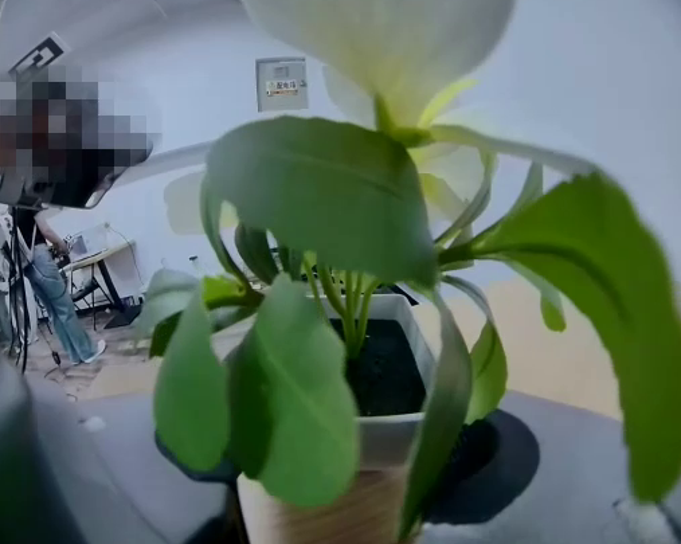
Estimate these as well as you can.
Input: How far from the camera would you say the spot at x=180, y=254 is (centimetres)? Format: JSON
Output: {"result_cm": 164.8}
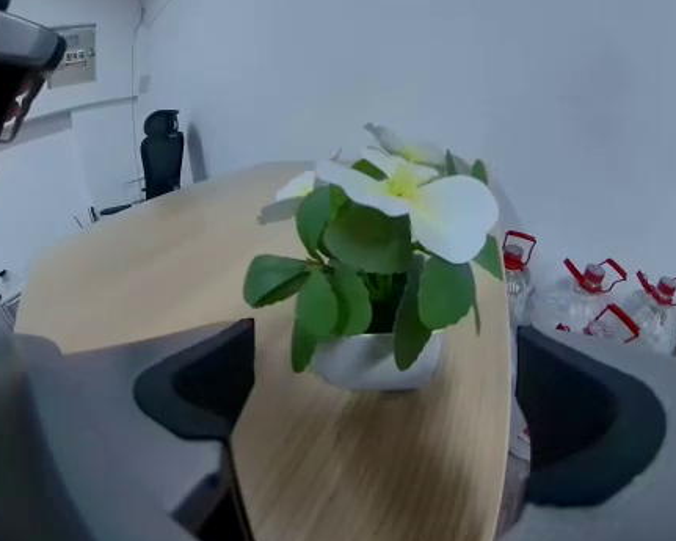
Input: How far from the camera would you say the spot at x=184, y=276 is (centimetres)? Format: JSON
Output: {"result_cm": 28.5}
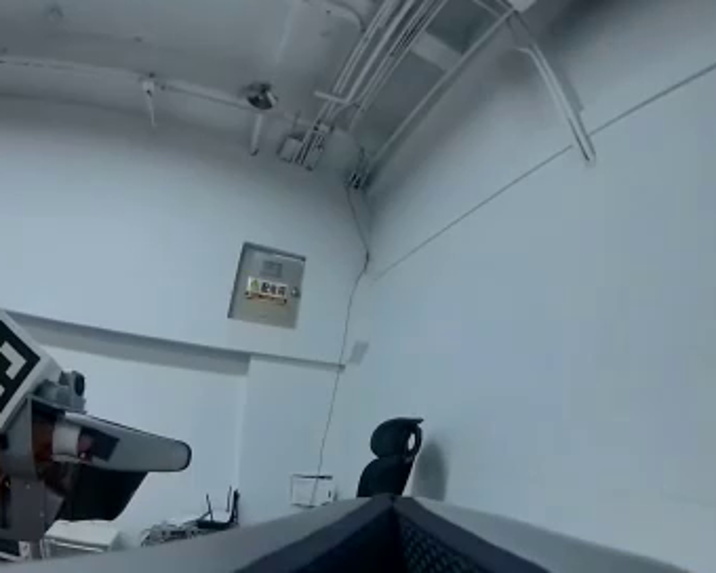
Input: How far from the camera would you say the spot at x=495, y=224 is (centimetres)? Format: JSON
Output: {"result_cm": 123.6}
